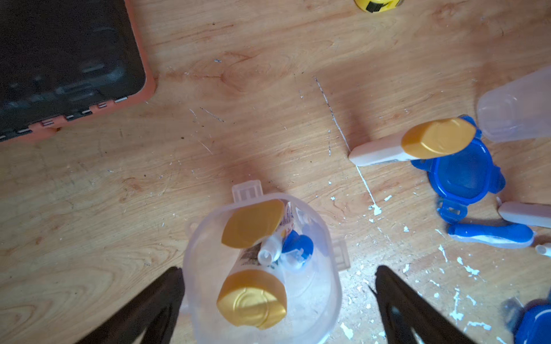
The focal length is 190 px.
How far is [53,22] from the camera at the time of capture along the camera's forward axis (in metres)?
0.177

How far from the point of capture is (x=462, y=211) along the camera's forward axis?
0.241m

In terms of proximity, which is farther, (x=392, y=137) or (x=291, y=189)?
(x=291, y=189)

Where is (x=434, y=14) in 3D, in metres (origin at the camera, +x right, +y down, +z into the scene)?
(0.219, -0.203, 0.256)

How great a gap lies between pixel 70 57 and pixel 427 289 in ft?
1.472

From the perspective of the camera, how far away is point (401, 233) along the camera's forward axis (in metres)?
0.244

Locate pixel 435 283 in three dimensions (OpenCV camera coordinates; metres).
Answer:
(0.202, 0.131, 0.243)

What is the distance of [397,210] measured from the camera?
0.802ft

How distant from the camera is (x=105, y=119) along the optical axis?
0.229 metres

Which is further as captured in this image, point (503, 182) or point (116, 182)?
point (503, 182)

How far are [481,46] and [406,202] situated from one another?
0.765 ft

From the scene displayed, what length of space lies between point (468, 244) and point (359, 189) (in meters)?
0.160

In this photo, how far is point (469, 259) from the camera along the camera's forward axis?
247mm

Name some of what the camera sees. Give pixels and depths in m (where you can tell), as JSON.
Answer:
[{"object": "blue toothbrush", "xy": [298, 244]}, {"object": "filled tub", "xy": [190, 259]}, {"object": "small tube", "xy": [269, 253]}, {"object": "black tool case", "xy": [65, 59], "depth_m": 0.175}]

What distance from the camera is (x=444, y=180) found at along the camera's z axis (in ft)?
0.790

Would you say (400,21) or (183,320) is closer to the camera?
(183,320)

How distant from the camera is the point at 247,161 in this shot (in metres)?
0.236

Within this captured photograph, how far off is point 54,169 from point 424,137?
0.365 metres
